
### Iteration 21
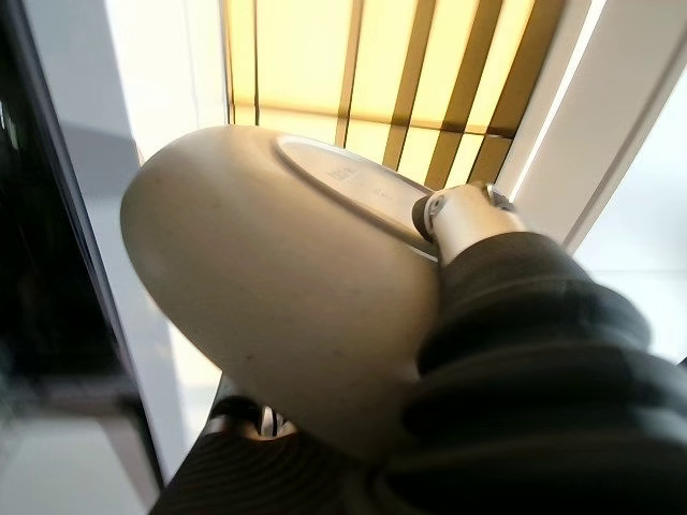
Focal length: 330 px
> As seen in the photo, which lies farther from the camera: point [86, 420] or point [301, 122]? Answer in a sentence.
Seen from the camera, of point [86, 420] and point [301, 122] the further one is point [301, 122].
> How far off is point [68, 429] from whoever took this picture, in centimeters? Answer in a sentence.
The range from the camera to point [68, 429] is 37.8 cm.
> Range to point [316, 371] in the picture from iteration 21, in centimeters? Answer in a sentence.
Point [316, 371] in the picture from iteration 21 has a depth from the camera of 7.5 cm.
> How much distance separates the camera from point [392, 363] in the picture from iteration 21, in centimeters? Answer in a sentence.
Relative to the camera, point [392, 363] in the picture from iteration 21 sits at a depth of 7.2 cm.

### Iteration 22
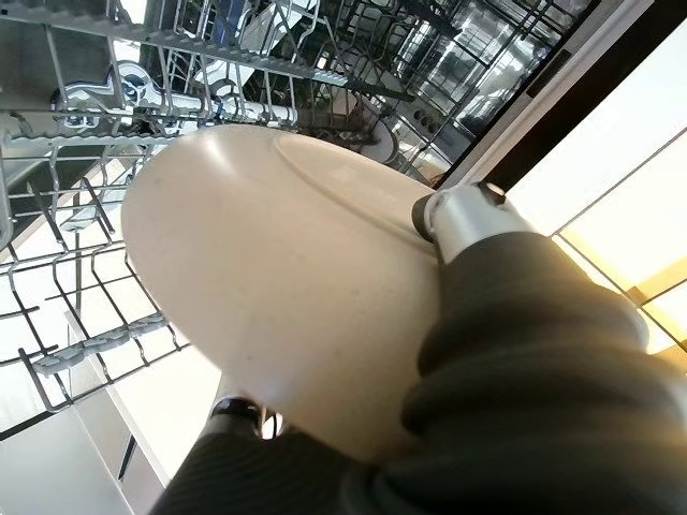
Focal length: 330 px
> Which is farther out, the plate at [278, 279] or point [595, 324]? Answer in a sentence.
Of the plate at [278, 279] and point [595, 324], the more distant from the viewpoint is the plate at [278, 279].

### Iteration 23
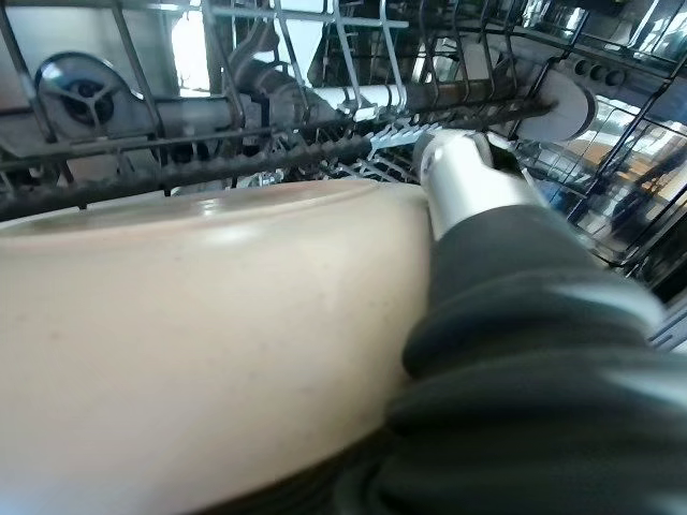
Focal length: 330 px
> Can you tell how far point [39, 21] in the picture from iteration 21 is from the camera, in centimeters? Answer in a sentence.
The camera sees point [39, 21] in the picture from iteration 21 at a depth of 17.0 cm.
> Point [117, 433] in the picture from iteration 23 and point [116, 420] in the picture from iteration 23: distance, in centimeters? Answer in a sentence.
In the real scene, point [117, 433] in the picture from iteration 23 and point [116, 420] in the picture from iteration 23 are separated by 0.2 cm, point to point.
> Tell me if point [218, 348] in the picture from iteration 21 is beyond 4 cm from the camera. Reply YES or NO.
YES
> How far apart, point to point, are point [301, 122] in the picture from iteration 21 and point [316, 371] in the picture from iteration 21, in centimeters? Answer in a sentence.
As the crow flies, point [301, 122] in the picture from iteration 21 to point [316, 371] in the picture from iteration 21 is 80.2 cm.
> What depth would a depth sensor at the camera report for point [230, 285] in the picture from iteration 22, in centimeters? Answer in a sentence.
The camera sees point [230, 285] in the picture from iteration 22 at a depth of 8.4 cm.
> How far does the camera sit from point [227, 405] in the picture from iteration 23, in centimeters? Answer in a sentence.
The distance between the camera and point [227, 405] in the picture from iteration 23 comes out to 6.0 cm.
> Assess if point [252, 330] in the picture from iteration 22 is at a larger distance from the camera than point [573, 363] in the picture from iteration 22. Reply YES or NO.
YES
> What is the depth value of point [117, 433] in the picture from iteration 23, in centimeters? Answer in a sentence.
Looking through the camera, point [117, 433] in the picture from iteration 23 is about 5.5 cm away.
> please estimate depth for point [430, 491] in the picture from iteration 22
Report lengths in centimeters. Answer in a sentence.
From where the picture was taken, point [430, 491] in the picture from iteration 22 is about 4.8 cm away.
